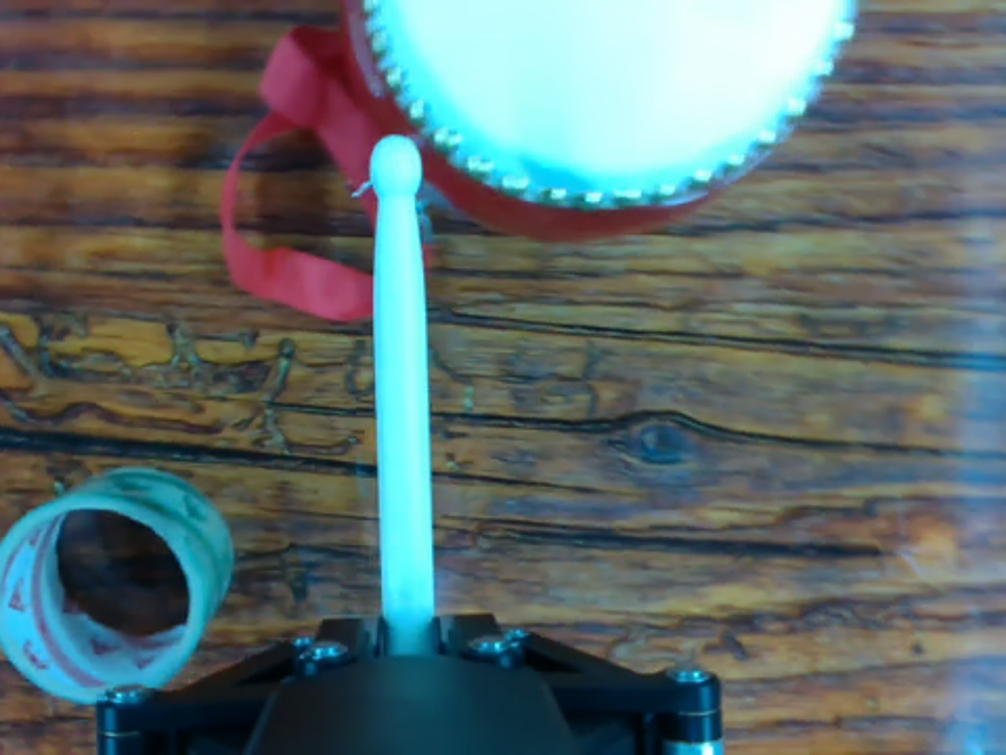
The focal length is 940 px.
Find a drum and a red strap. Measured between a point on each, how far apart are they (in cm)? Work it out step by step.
Drum: pixel (589, 108), depth ~ 31.0 cm
Red strap: pixel (288, 275), depth ~ 41.8 cm
Gap across the image ~ 12.1 cm
Depth gap = 41.8 - 31.0 = 10.8 cm
Straight-line distance = sqrt(gap across the image**2 + depth gap**2) = sqrt(12.1**2 + 10.8**2) = 16.2 cm
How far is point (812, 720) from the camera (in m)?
0.46
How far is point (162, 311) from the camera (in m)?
0.43
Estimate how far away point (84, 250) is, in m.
0.43
